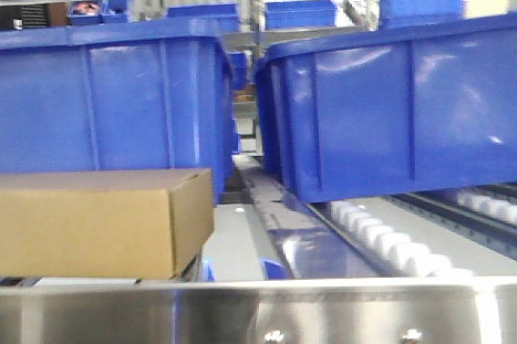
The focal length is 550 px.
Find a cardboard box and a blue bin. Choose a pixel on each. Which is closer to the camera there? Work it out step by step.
Cardboard box: at (117, 222), depth: about 32.7 cm
Blue bin: at (417, 108), depth: about 57.7 cm
Comparison: 32.7 < 57.7
Answer: cardboard box
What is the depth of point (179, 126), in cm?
48.8
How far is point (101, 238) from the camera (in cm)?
33.0
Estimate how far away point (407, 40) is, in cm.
55.8
